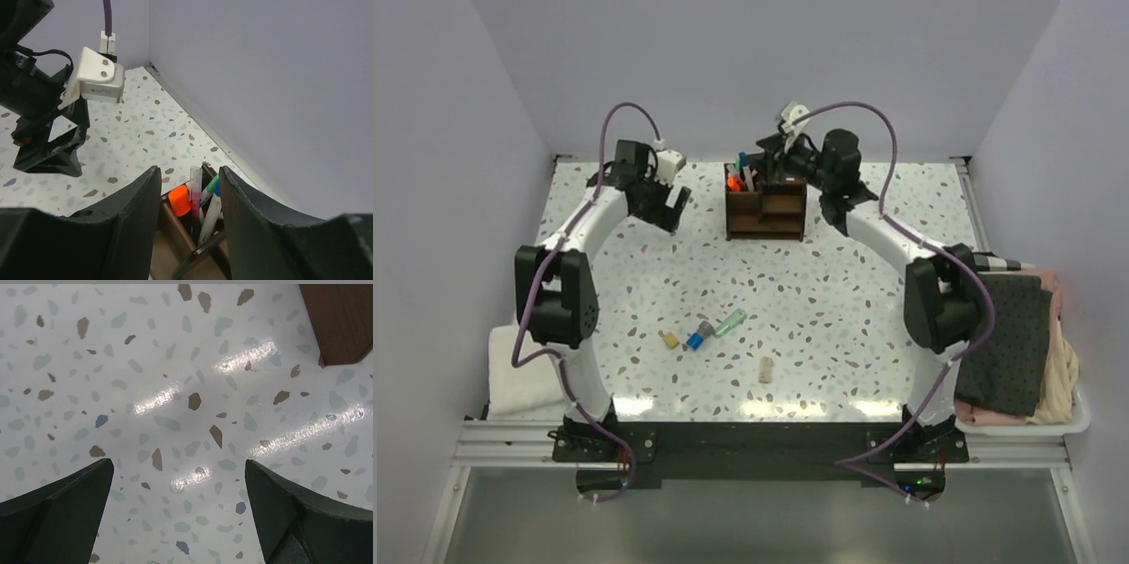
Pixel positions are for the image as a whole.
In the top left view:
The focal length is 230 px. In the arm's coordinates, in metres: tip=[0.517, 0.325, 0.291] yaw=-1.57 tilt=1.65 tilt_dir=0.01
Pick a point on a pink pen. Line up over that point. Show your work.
Pink pen: at (195, 193)
Going straight down, the gripper lands at: (170, 272)
Gap right in the image ~ 0.022 m
Gap up in the image ~ 0.062 m
Image right, in the arm's axes = (cos(yaw), sin(yaw)) = (cos(-1.57), sin(-1.57)) = (0.001, -1.000)
Image up, in the arm's axes = (-sin(yaw), cos(yaw)) = (1.000, 0.001)
Move = gap right * image right + gap up * image up = 0.022 * (0.001, -1.000) + 0.062 * (1.000, 0.001) = (0.062, -0.022) m
New position = tip + move = (0.517, 0.325) + (0.062, -0.022) = (0.579, 0.303) m
Distance to move = sqrt(0.062**2 + (-0.022)**2) = 0.066 m
Lined up before moving (within 0.02 m)? 0.066 >= 0.02, so no
